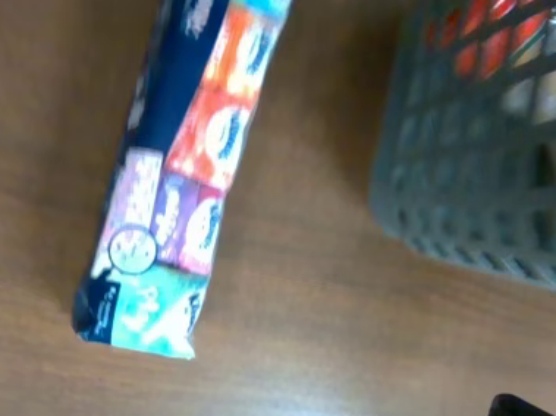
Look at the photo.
- What gripper opening do I need for the red packet at (210, 136)?
A: 2cm B: 4cm C: 1cm
- B
